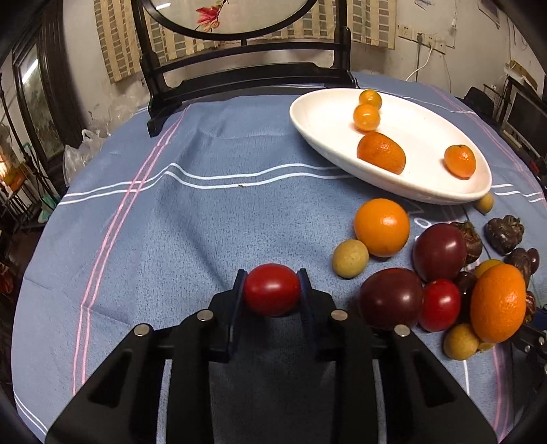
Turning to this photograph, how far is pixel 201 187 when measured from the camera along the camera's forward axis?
0.604ft

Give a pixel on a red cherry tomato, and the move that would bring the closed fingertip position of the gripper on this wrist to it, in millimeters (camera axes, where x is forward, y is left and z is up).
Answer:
(272,289), offset (-33, -1, 4)

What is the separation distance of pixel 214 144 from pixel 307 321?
0.220 m

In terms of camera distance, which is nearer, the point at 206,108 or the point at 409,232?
the point at 409,232

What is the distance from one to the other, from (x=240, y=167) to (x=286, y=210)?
7.2 cm

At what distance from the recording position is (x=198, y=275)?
0.123m

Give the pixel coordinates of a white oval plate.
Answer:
(325, 137)

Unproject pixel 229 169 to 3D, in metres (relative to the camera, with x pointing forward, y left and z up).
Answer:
(0.199, 0.041, 0.054)

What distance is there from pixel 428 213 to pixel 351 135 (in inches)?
4.97

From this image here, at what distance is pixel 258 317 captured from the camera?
111 millimetres

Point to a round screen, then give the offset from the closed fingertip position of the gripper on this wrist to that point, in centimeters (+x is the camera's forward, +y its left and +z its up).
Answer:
(246, 79), offset (17.1, 4.2, 28.8)

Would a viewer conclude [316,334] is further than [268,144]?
No

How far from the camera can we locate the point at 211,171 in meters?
0.199

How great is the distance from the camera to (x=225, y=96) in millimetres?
338

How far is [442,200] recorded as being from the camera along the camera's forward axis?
4.67 inches

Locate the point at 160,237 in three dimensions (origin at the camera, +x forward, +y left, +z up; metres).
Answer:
(0.136, 0.079, -0.010)

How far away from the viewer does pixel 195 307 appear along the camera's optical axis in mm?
112

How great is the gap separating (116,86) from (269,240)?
132.9cm

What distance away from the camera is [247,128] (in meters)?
0.252

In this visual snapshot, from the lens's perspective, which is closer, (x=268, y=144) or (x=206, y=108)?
(x=268, y=144)
